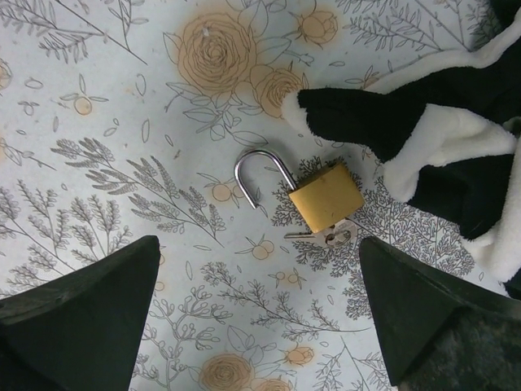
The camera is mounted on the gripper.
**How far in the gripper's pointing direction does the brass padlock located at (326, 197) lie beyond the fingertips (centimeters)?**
5.1 cm.

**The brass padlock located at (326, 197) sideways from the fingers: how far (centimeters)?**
3.9 cm to the right.

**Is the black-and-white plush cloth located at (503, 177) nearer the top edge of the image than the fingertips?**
Yes.

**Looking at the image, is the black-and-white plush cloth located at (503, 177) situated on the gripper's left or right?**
Right.

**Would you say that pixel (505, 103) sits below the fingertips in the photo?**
No.

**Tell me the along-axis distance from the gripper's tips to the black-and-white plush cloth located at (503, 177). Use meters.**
0.047 m.

